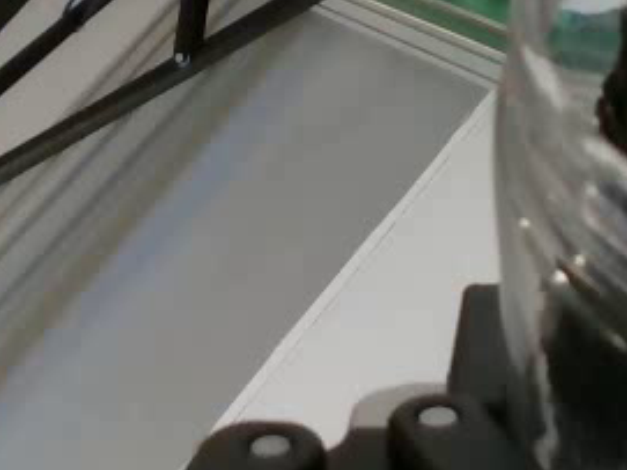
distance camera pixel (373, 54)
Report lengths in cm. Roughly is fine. 105cm
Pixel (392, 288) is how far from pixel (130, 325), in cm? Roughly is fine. 23cm
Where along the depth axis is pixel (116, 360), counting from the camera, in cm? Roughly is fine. 102cm
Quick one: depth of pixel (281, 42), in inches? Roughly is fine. 45in
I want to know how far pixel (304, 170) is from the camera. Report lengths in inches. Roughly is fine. 40in
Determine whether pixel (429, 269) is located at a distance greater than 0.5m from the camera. yes
